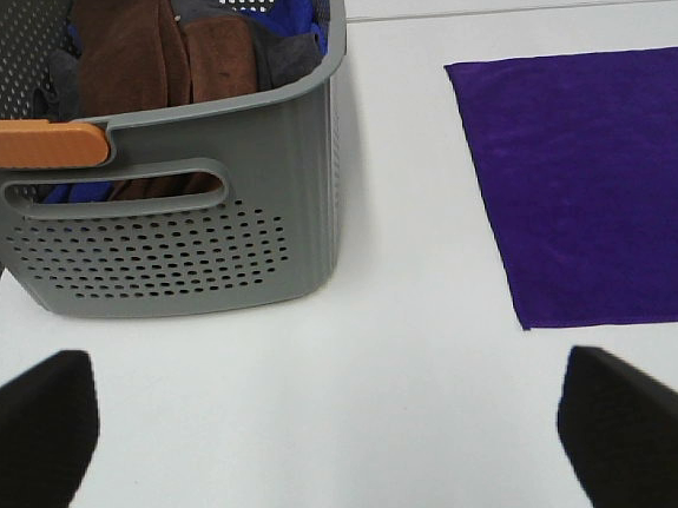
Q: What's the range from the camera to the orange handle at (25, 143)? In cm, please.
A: About 27.9 centimetres.
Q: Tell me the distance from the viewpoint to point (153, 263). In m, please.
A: About 0.378 metres.
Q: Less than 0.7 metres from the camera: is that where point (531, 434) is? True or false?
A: True.
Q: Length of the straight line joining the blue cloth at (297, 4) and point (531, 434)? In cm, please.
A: About 41.4 centimetres.
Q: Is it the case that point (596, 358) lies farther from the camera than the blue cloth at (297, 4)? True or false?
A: False.
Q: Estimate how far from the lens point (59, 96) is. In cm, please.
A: About 46.7 centimetres.
